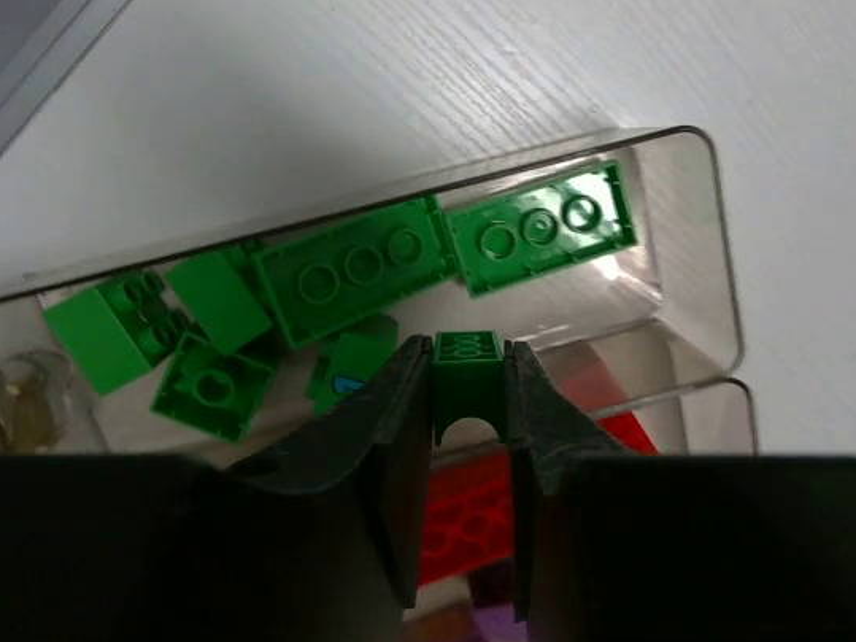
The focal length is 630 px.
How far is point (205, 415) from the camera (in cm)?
21.2
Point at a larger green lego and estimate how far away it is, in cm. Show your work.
Pixel: (331, 278)
Edges: (270, 303), (446, 239)
Span in pixels = sqrt((446 - 270)**2 + (303 - 239)**2) = 187 px
Real span ~ 6.3 cm
Distance = focal length * real span / span in pixels = 630 * 6.3 / 187 = 21.2 cm
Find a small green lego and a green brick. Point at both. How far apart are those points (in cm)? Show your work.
Small green lego: pixel (210, 390), depth ~ 21.0 cm
Green brick: pixel (115, 326), depth ~ 19.1 cm
Gap across the image ~ 3.1 cm
Depth gap = 21.0 - 19.1 = 1.9 cm
Straight-line distance = sqrt(gap across the image**2 + depth gap**2) = sqrt(3.1**2 + 1.9**2) = 3.6 cm
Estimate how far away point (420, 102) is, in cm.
21.9
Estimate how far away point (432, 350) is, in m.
0.143
